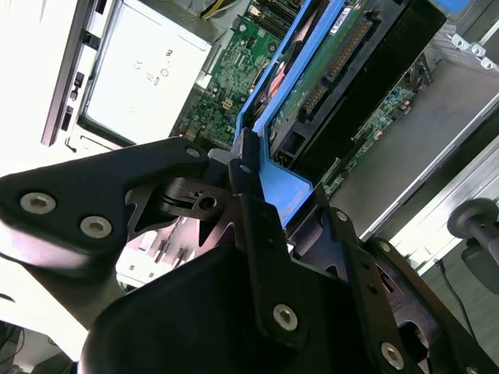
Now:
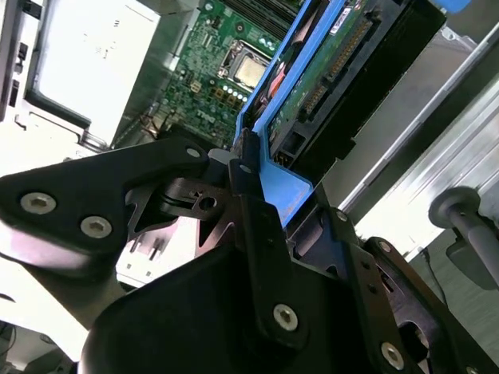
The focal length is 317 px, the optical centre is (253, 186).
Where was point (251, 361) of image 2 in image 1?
on the gripper
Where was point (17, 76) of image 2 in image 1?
[71, 102]
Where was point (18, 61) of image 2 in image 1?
[74, 88]
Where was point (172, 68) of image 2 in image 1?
[203, 86]
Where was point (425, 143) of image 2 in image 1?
[460, 165]
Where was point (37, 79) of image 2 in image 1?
[88, 104]
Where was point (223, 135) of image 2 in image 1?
hidden
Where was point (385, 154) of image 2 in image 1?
[420, 175]
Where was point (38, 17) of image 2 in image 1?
[96, 48]
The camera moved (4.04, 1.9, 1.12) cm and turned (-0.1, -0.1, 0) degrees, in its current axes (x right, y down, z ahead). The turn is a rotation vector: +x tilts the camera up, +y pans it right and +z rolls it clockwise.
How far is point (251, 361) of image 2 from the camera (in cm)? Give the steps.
Match in image 1: it moves with the camera, so can't triangulate
Depth ≈ 6.0 cm
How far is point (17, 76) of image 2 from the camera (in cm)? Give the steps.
Match in image 1: (71, 102)
Lens distortion: small
Corrected for the turn = (71, 102) rotated by (0.1, 0.1, 0) degrees = (72, 101)
Shift in x = 72 - 17 = 55 px
Pixels from centre = 72 - 253 = -181 px
Depth = (focal length · move right - pixels from centre · move ahead) / shift = (317 · 4.04 - (-181) · 1.12) / 55 = (1280.68 - (-202.72)) / 55 = 1483.4 / 55 = 27.0 cm
